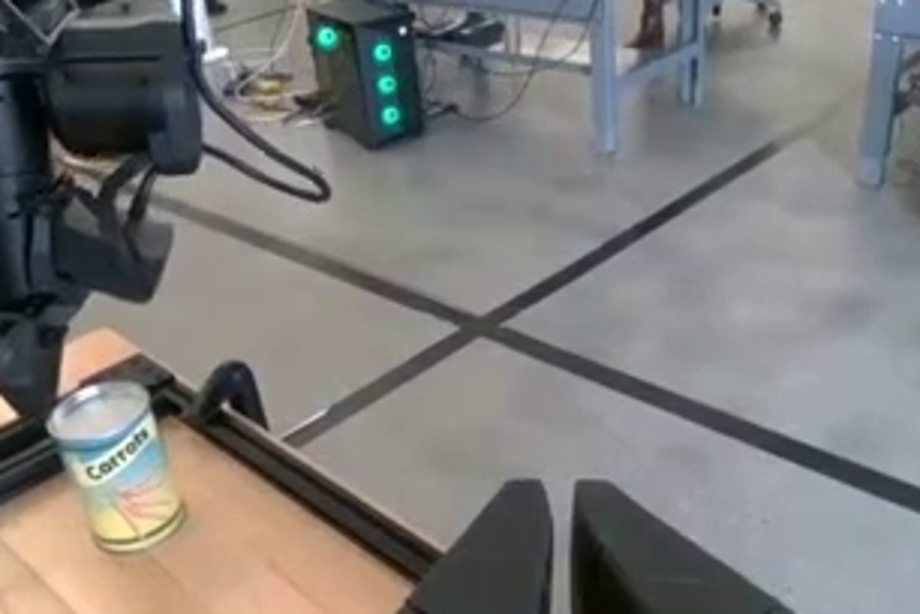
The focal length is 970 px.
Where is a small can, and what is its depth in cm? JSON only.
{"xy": [106, 434], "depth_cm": 63.0}
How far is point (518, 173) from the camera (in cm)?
358.4
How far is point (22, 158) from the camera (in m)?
0.485
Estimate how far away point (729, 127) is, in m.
3.771
